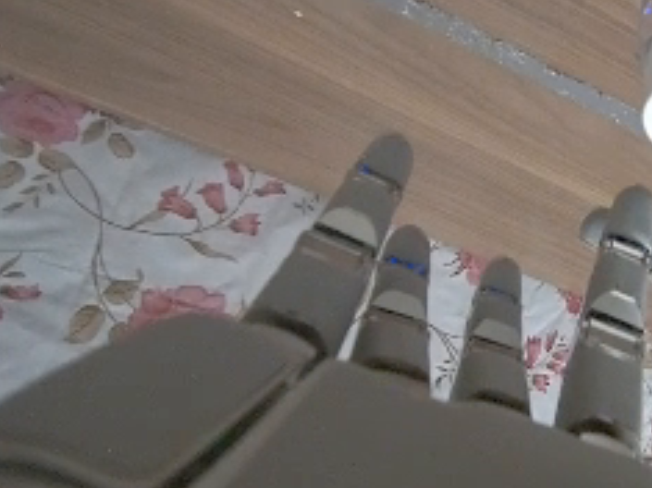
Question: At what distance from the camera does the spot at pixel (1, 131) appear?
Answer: 0.589 m

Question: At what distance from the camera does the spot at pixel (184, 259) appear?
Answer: 0.570 m

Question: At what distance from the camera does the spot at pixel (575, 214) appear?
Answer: 0.468 m

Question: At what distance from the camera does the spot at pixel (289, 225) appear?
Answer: 0.588 m

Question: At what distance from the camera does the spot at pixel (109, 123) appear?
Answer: 0.599 m

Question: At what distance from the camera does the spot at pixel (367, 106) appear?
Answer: 0.448 m

